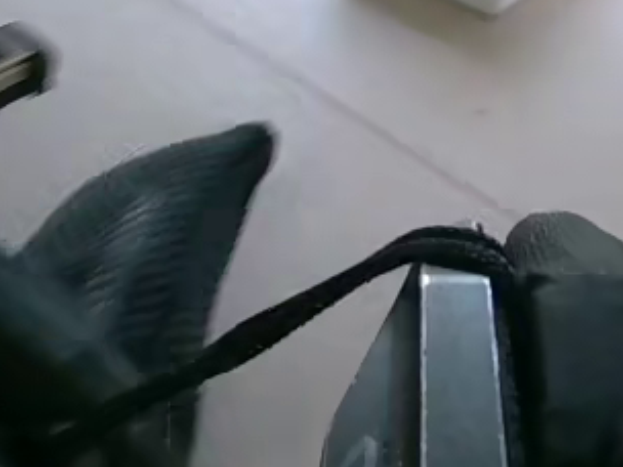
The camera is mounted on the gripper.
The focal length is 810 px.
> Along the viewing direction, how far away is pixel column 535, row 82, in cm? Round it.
34
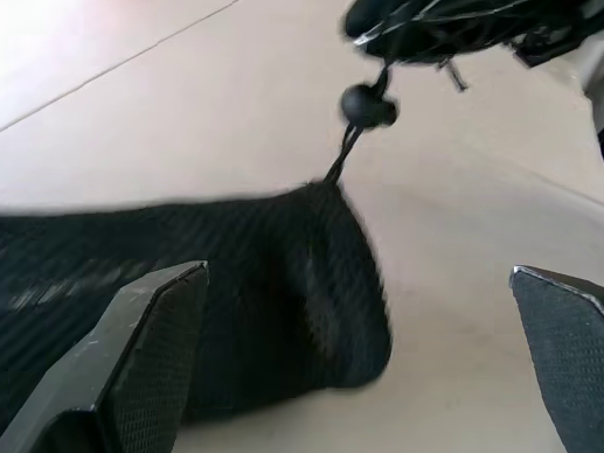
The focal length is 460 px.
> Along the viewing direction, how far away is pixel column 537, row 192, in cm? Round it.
33
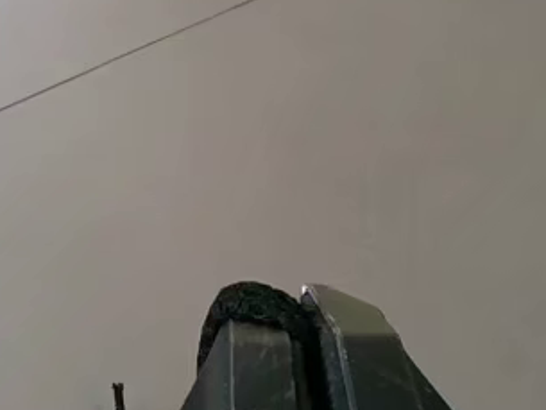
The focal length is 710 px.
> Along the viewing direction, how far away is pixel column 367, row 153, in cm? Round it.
35
